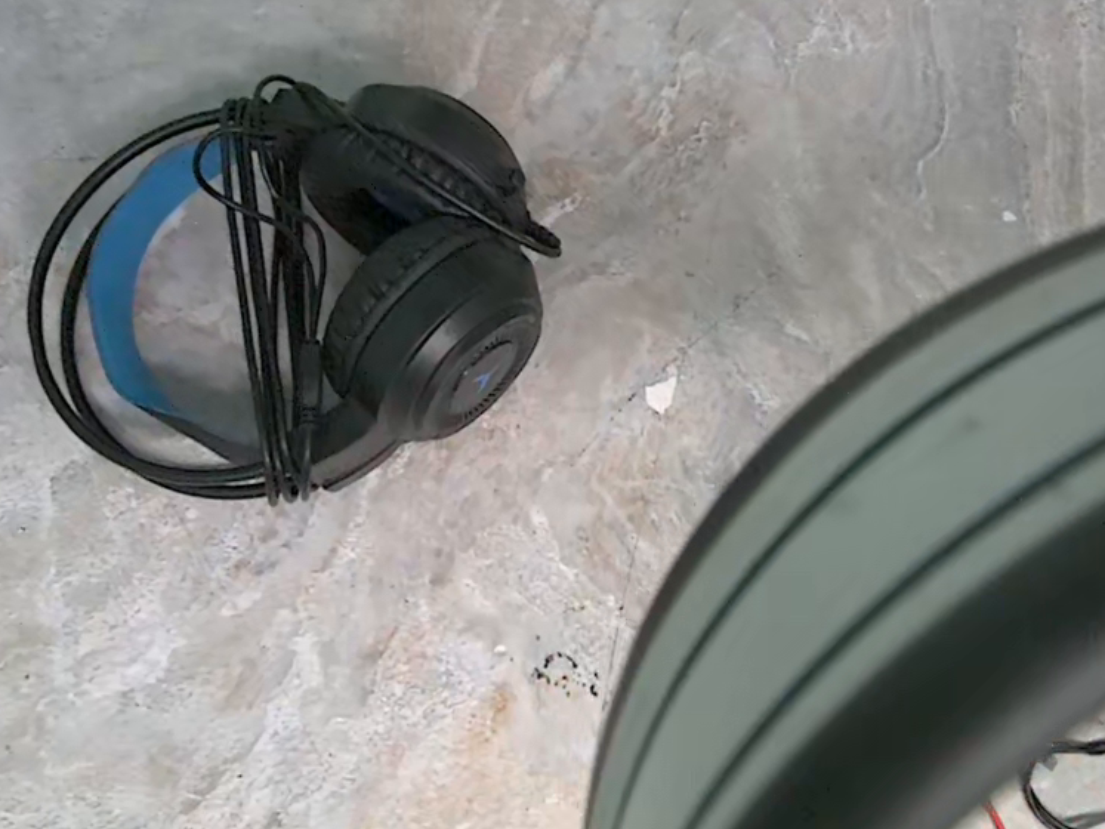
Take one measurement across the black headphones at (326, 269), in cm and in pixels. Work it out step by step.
True size ≈ 24.0 cm
Edges: (47, 399), (524, 179)
Apparent size = sqrt((524 - 47)^2 + (399 - 179)^2) = 525 px
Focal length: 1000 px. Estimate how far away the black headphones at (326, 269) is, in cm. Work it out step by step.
Distance from the camera = focal length * true size / apparent size = 1000 * 24.0 / 525 = 45.7 cm
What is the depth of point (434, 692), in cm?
44.9
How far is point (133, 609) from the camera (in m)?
0.435
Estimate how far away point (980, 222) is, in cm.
59.2
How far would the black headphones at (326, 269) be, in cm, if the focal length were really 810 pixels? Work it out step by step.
Distance from the camera = focal length * true size / apparent size = 810 * 24.0 / 525 = 37.0 cm
